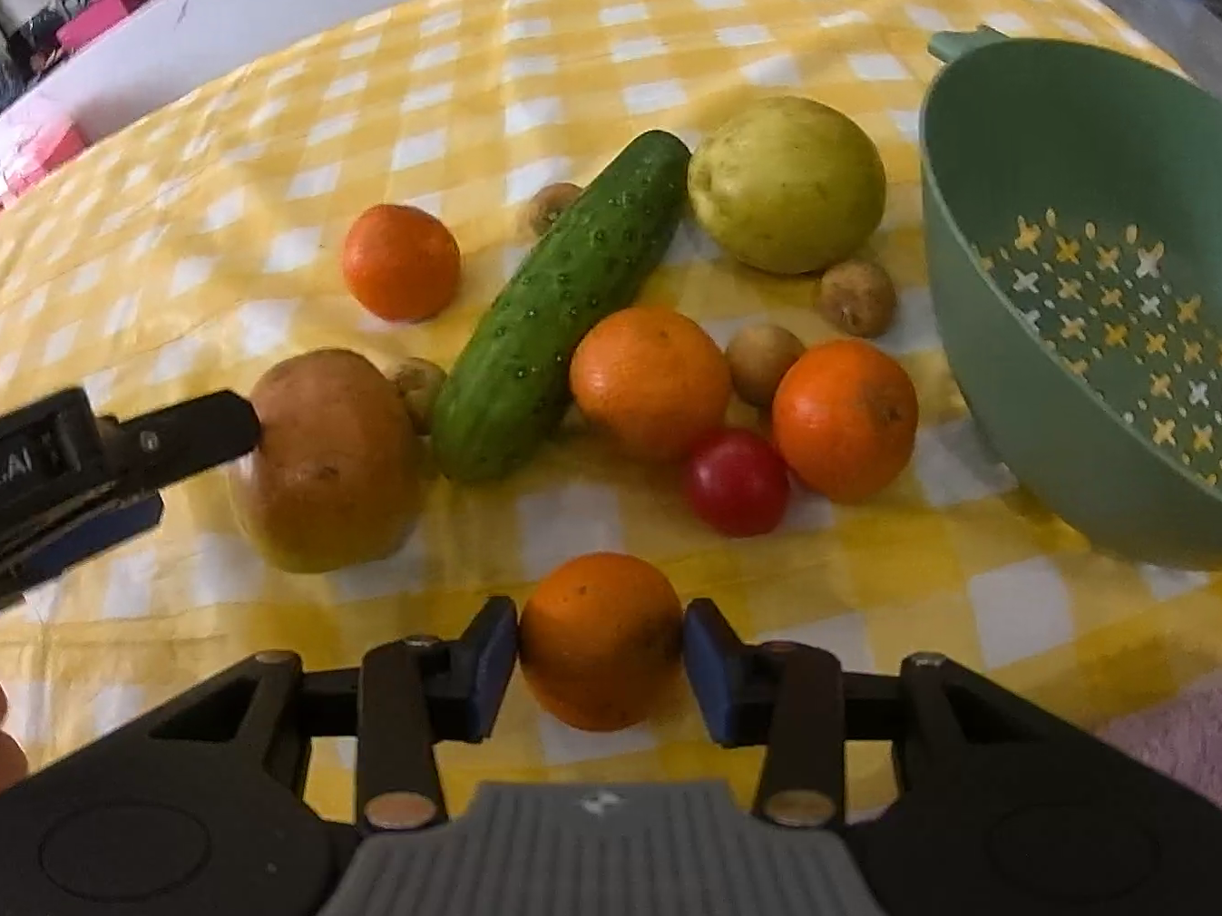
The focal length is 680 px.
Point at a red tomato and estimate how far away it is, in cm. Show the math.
Location: (736, 482)
Edges: (695, 452), (783, 516)
Apparent size = sqrt((783 - 695)**2 + (516 - 452)**2) = 109 px
True size ~ 3.0 cm
Depth = focal length * true size / apparent size = 680 * 3.0 / 109 = 18.7 cm
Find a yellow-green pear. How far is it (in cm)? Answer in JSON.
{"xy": [786, 197], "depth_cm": 19.5}
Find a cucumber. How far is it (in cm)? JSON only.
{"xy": [559, 306], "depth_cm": 20.3}
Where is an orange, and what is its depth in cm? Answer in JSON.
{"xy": [601, 641], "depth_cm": 12.3}
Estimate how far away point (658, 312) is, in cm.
19.3
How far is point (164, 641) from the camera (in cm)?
20.5
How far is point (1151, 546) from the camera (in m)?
0.124
